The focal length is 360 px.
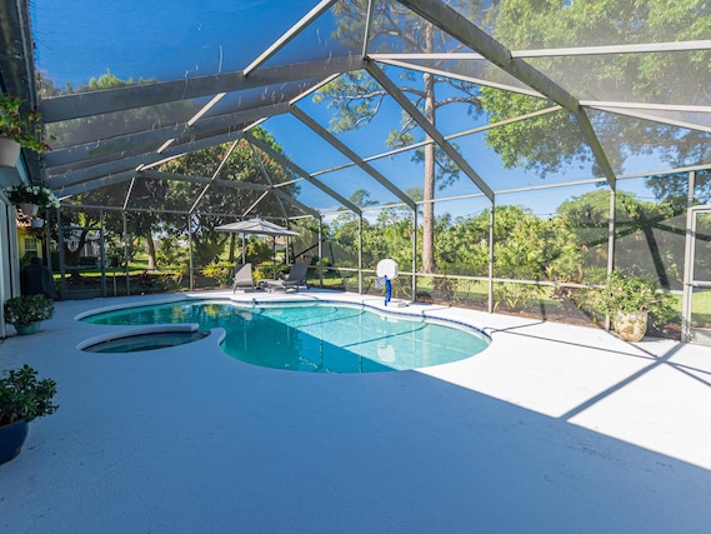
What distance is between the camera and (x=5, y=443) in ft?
8.10

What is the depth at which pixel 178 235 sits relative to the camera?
13.3 metres

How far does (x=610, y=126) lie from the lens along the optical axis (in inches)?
218

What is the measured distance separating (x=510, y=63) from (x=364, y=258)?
8468mm

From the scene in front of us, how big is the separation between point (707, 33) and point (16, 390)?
610 cm

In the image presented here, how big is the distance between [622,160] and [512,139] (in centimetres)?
186

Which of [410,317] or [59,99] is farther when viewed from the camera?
[410,317]

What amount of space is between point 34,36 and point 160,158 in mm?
5877

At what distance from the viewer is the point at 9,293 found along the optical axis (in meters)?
7.04

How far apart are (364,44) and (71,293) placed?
11.2 m

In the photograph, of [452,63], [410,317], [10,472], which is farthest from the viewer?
[410,317]

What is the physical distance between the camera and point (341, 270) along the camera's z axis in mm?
12792

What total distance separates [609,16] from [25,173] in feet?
29.7

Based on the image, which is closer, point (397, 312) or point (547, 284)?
point (547, 284)

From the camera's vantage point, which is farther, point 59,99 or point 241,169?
point 241,169

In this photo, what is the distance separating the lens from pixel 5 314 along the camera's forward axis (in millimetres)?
6167

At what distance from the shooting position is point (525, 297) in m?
8.01

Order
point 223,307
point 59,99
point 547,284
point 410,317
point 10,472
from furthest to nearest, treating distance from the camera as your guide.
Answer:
point 223,307 > point 410,317 > point 547,284 > point 59,99 > point 10,472

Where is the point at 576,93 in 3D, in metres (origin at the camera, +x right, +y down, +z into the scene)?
(3.07, -2.41, 4.82)

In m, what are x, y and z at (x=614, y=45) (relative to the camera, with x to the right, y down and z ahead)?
(2.53, -2.16, 3.38)

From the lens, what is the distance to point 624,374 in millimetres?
4081

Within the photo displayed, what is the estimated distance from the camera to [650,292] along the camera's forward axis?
5595mm

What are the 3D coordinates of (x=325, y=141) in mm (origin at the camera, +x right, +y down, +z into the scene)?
(-685, -2931, 8470)
